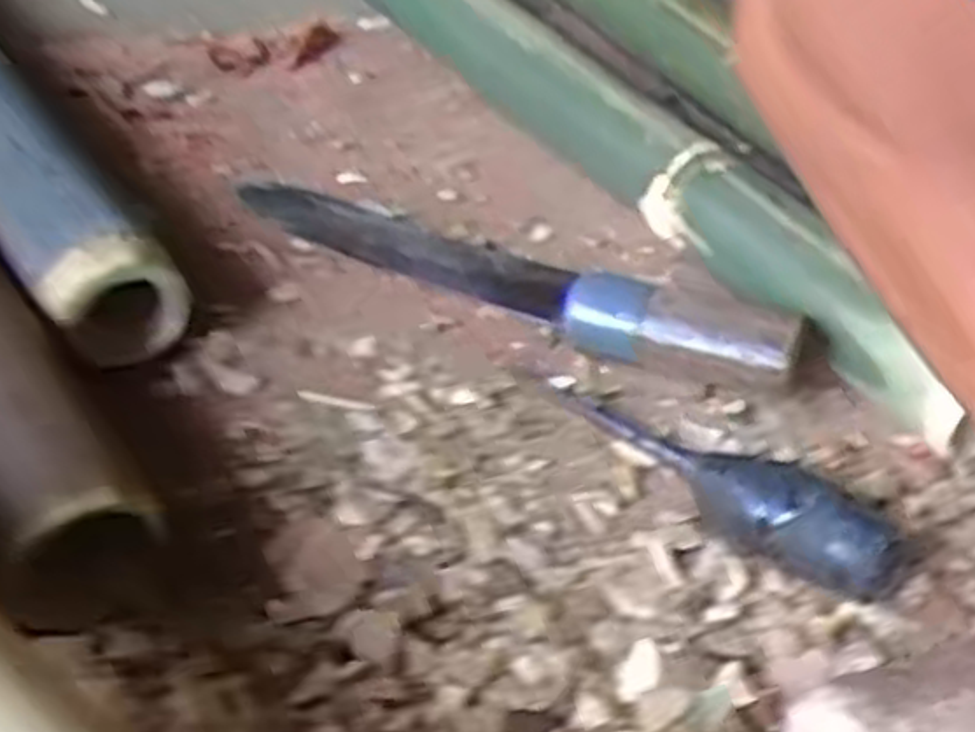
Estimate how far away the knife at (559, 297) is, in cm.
62.5
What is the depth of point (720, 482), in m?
0.510
